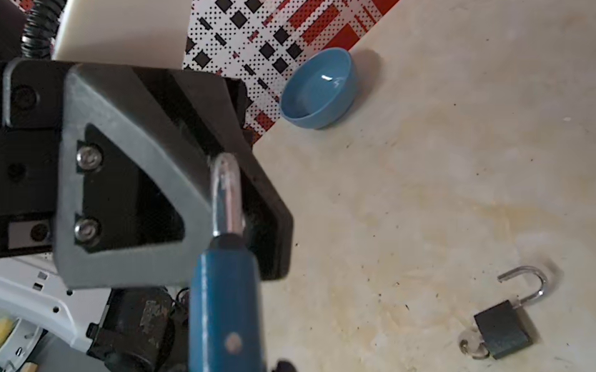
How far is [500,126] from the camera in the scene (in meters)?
0.495

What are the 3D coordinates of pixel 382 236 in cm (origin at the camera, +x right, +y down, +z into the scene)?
(8.0, 4.5, 51.3)

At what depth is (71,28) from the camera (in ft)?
0.506

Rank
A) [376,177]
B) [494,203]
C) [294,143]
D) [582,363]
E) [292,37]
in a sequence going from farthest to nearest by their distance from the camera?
1. [292,37]
2. [294,143]
3. [376,177]
4. [494,203]
5. [582,363]

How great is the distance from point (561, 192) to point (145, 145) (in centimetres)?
39.7

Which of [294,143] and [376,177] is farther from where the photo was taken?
[294,143]

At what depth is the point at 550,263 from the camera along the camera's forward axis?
40.8cm

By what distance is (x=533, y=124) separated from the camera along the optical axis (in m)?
0.476

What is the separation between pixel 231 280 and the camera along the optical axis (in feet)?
0.280

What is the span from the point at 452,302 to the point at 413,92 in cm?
24.6

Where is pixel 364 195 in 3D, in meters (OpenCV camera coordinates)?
(0.068, 0.007, 0.556)

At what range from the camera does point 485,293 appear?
426 mm

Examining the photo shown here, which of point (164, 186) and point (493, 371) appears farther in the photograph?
point (493, 371)

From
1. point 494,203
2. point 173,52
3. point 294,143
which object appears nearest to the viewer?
point 173,52

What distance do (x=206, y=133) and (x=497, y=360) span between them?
0.337 m

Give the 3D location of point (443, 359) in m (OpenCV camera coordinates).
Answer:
(0.109, 0.125, 0.420)

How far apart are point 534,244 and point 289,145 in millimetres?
343

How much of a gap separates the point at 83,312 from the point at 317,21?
1.708 ft

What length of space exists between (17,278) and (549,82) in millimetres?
527

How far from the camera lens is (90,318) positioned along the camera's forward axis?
44.3 cm

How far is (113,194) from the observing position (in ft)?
0.470

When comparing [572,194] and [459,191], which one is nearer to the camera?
[572,194]

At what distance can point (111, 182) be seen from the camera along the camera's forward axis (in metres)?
0.142
